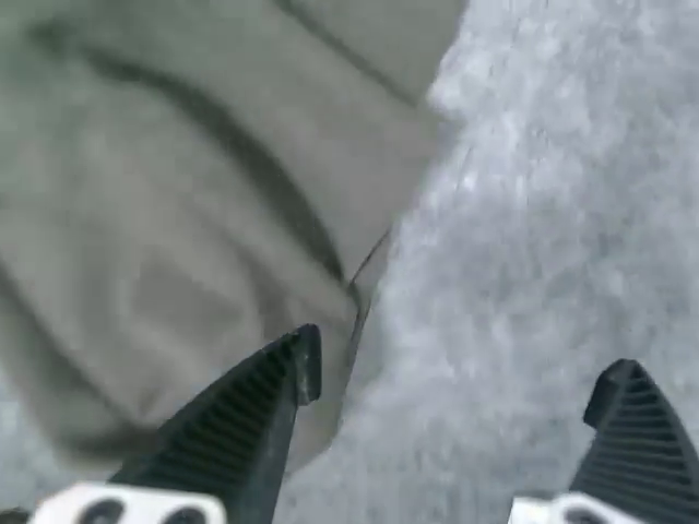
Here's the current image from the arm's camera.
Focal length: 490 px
estimated depth of the surface at (x=374, y=130) = 16.9 centimetres
depth of the surface at (x=257, y=257) = 18.1 centimetres
line length the surface at (x=397, y=52) to the surface at (x=286, y=48) = 3.6 centimetres
dist the surface at (x=374, y=130) to the surface at (x=226, y=91) = 5.0 centimetres
depth at the surface at (x=135, y=143) = 16.6 centimetres
